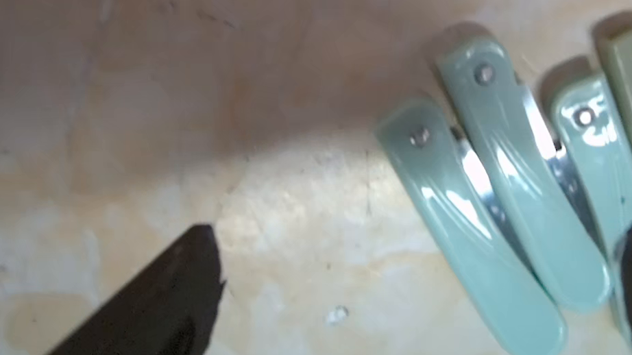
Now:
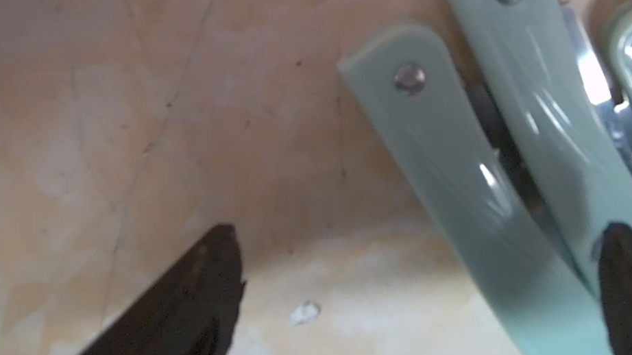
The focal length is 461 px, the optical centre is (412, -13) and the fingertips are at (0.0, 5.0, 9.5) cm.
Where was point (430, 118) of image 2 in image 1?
[433, 164]
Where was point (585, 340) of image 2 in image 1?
[543, 325]
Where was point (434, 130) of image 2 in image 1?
[435, 173]
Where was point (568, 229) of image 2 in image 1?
[527, 243]
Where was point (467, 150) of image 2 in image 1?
[457, 187]
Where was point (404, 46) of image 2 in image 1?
[415, 114]
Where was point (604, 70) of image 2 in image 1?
[548, 128]
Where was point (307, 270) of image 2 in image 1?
[340, 281]
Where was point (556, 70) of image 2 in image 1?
[517, 129]
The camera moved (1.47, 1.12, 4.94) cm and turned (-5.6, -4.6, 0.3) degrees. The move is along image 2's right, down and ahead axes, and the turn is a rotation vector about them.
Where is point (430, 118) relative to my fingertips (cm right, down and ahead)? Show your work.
Same point in image 1: (433, 164)
Lens distortion: small
Without the rotation = (433, 164) rotated by (5.6, 4.6, -0.3) degrees = (470, 115)
Disparity in x = 470 - 430 = 40 px
Pixels from centre = 470 - 412 = 58 px
Depth = (focal length * move right - pixels from centre * move ahead) / disparity = (461 * 1.47 - 58 * 4.94) / 40 = (677.67 - 286.52) / 40 = 391.15 / 40 = 9.8 cm
Right of the camera ≈ 0.4 cm
Down from the camera ≈ 2.6 cm
Offset = (right, down, depth) - fingertips = (0.4, 2.6, 9.8) - (0.0, 5.0, 9.5) = (0.4, -2.4, 0.3) cm
Between the fingers? no
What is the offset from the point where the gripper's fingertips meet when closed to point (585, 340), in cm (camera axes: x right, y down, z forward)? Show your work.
Same point in image 1: (543, 325)
Lens distortion: small, but non-square pixels can throw off triangulation
Depth ≈ 11.0 cm
Right of the camera ≈ 4.1 cm
Down from the camera ≈ 7.9 cm
Offset = (right, down, depth) - fingertips = (4.1, 7.9, 11.0) - (0.0, 5.0, 9.5) = (4.1, 2.9, 1.5) cm
Between the fingers? no
